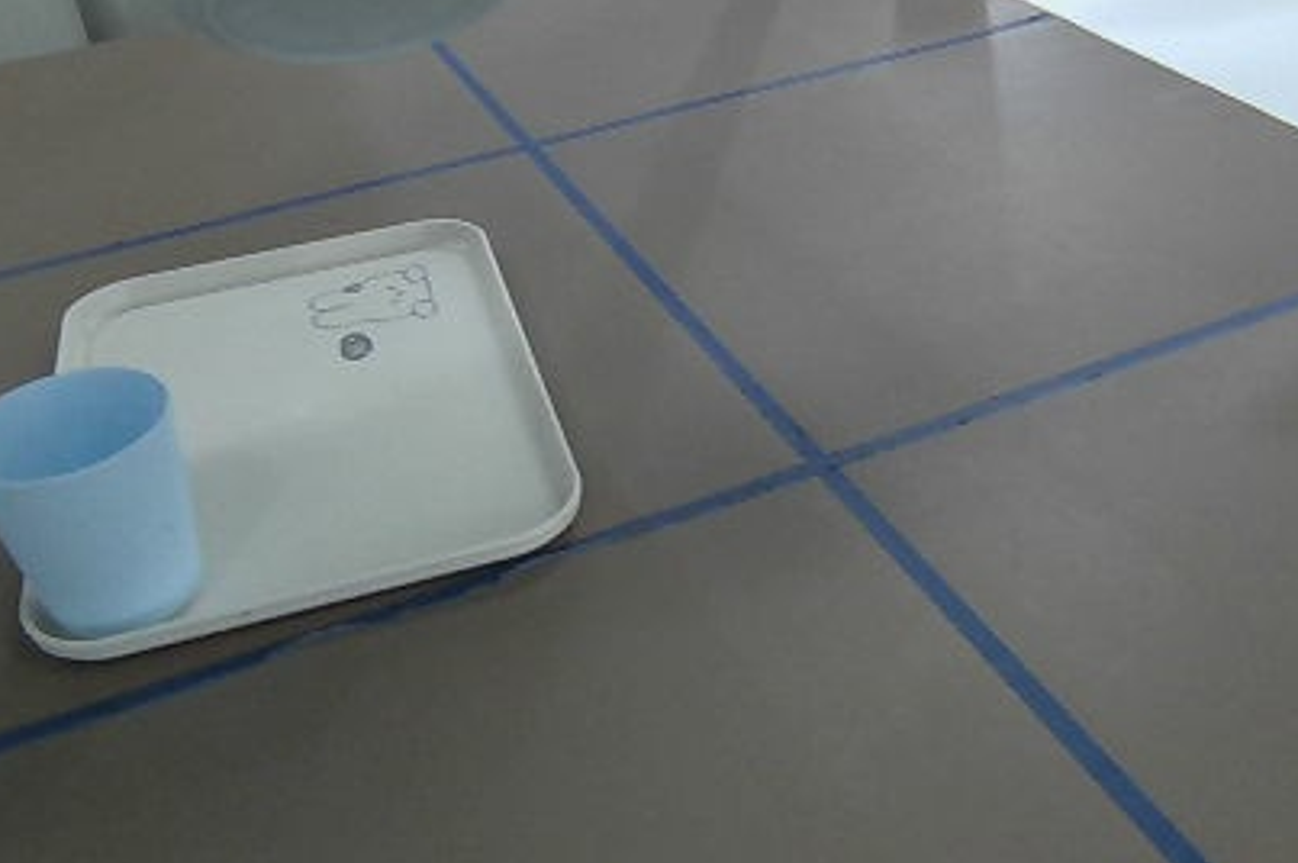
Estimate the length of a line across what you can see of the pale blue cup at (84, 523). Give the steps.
Actual size ≈ 10.1 cm
Opposite edges: (48, 377), (112, 633)
Apparent size = √((112 - 48)² + (633 - 377)²) = 264 px
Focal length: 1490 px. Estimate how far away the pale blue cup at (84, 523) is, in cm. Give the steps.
Distance from the camera = focal length · actual size / apparent size = 1490 · 10.1 / 264 = 57.0 cm
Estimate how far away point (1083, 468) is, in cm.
61.9
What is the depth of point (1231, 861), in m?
0.449
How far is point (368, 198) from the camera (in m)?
0.906
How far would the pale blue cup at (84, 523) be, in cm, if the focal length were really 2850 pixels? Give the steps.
Distance from the camera = focal length · actual size / apparent size = 2850 · 10.1 / 264 = 109.0 cm
